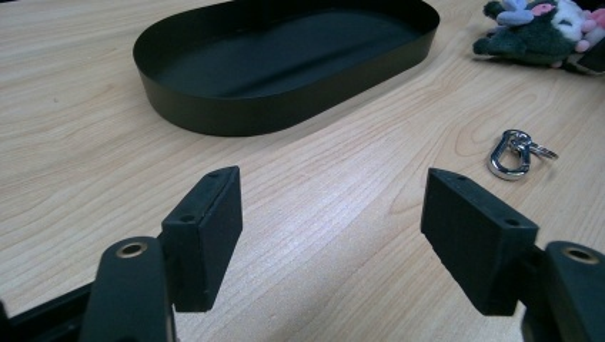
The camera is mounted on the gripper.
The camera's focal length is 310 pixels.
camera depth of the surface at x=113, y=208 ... 16.6 cm
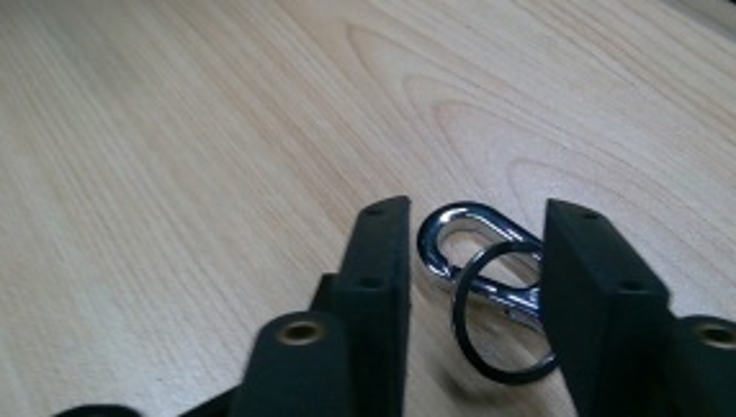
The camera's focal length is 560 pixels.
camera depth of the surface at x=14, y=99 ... 19.0 cm
